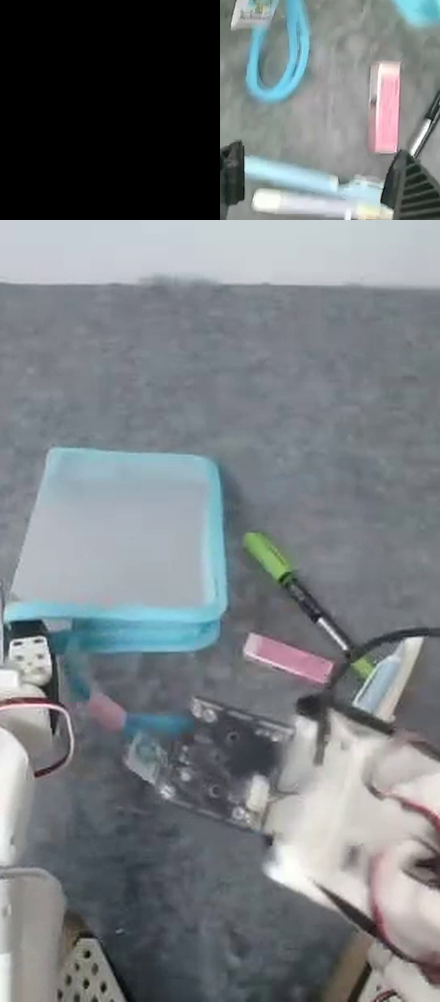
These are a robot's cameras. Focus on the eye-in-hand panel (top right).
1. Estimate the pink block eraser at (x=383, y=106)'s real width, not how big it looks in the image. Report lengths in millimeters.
roughly 20 mm
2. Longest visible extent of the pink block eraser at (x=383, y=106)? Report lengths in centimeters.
About 6.3 cm.
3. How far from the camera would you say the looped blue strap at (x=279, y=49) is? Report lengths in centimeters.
Its depth is about 26.1 cm.
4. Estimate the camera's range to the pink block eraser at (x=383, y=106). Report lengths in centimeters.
The pink block eraser at (x=383, y=106) sits about 26.3 cm away.
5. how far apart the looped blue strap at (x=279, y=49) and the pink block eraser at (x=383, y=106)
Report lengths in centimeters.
Around 8.1 cm.
